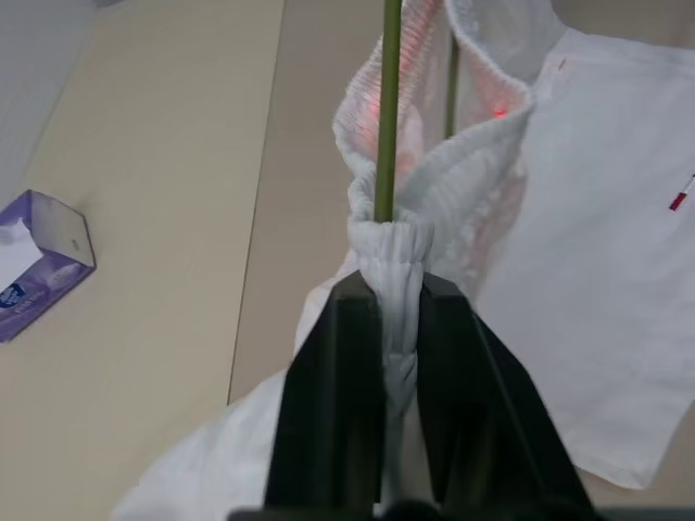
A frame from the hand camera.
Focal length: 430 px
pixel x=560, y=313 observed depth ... 22.5 cm
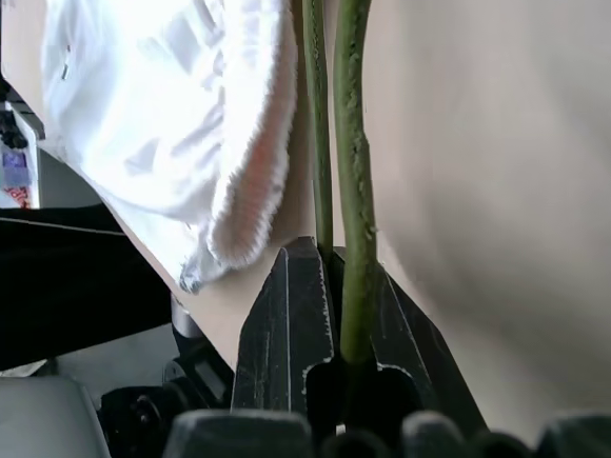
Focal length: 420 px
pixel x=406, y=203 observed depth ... 12.2 cm
